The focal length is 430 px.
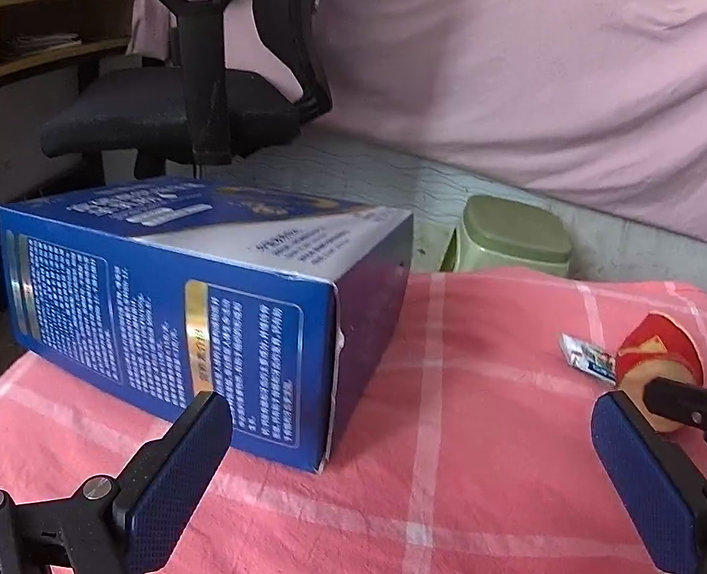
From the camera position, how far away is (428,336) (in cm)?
23.9

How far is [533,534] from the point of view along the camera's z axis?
129 millimetres

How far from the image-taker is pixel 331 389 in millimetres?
132

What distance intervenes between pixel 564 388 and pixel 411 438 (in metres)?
0.094

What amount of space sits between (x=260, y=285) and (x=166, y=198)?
106 millimetres

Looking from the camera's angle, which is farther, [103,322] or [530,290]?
[530,290]

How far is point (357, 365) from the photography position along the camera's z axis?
0.517 feet

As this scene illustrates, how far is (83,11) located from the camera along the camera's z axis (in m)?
0.695

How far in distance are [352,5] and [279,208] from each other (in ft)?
2.696

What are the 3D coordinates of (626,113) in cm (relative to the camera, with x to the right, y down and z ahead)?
(58.3, -37.8, 74.6)

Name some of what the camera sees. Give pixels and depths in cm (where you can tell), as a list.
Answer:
- pink sheet [546,9]: 69.7 cm
- black office chair [236,65]
- large blue carton [194,312]: 13.2 cm

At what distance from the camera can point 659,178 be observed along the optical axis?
801mm

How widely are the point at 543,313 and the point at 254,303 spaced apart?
7.60 inches

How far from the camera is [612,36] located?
2.233 ft

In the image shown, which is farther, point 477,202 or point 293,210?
point 477,202

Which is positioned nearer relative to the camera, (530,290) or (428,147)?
(530,290)

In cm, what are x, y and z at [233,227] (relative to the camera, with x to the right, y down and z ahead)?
(-4.5, -2.2, 15.6)

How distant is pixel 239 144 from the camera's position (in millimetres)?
579
